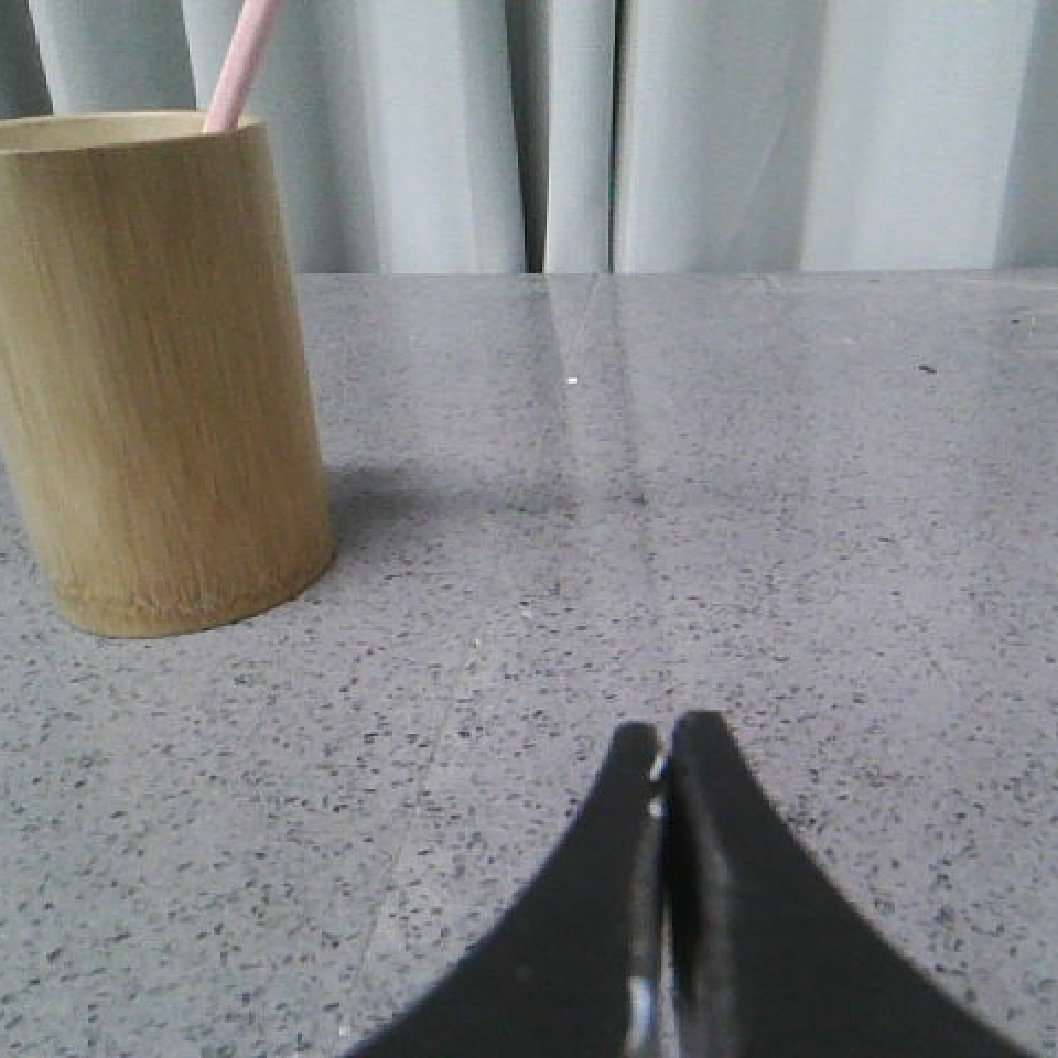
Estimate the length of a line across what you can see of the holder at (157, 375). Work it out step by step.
Actual span ~ 14.8 cm
Edge pixels: (98, 114), (182, 632)
Apparent span = sqrt((182 - 98)**2 + (632 - 114)**2) = 525 px
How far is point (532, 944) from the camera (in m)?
0.072
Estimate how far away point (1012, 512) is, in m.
0.362
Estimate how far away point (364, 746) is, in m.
0.255
